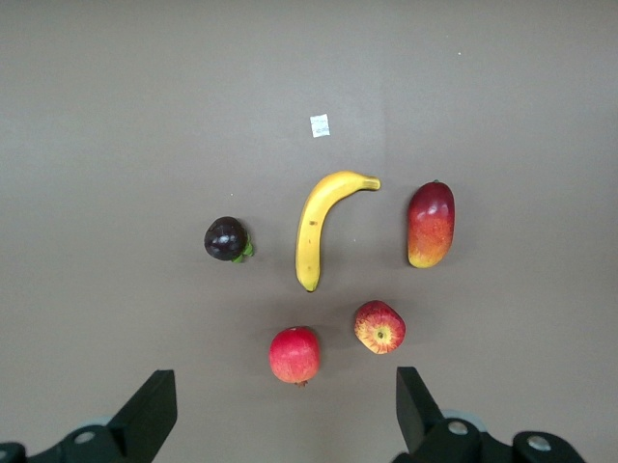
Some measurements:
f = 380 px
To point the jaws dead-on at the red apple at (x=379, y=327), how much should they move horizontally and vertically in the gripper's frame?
Right: 0.102 m and down: 0.095 m.
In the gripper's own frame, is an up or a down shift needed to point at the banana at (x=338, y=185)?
Up.
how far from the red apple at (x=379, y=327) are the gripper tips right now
0.373 m.
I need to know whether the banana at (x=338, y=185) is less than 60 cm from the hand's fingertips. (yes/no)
Yes.
